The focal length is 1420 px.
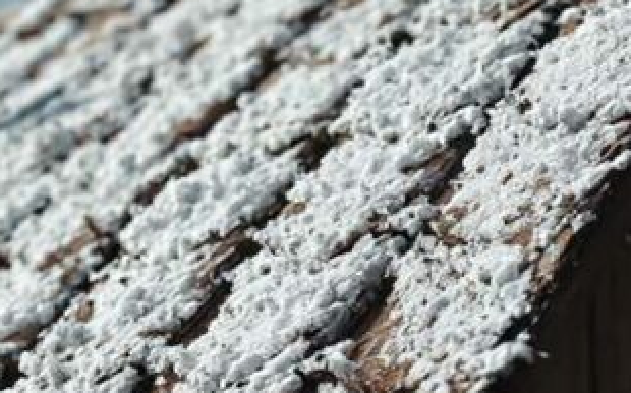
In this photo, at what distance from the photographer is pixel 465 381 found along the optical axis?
330 centimetres

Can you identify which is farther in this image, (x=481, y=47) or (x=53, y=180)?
(x=53, y=180)

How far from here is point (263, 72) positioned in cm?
585

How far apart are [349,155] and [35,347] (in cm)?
119

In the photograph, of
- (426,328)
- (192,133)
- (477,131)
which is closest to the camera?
(426,328)

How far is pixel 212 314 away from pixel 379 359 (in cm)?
76

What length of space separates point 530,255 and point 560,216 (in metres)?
0.14

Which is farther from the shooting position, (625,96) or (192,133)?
(192,133)

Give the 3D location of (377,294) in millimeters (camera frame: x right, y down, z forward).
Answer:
(167, 265, 3878)

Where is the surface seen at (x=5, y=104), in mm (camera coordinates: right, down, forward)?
(-1665, -493, 7567)

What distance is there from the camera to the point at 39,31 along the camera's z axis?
28.6ft

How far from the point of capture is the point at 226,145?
5265 millimetres

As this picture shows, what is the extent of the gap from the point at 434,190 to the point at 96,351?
113cm

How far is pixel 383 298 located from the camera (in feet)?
12.6

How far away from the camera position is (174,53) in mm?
6752

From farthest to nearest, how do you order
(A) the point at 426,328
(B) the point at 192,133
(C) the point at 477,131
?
(B) the point at 192,133, (C) the point at 477,131, (A) the point at 426,328

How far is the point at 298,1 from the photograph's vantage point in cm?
640

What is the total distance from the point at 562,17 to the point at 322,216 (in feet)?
3.56

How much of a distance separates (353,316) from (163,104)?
2524 mm

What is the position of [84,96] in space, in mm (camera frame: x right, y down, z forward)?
(-1124, -486, 6884)

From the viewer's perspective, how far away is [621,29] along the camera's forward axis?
4.37 m

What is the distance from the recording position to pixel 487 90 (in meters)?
4.53

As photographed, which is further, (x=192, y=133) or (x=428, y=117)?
(x=192, y=133)
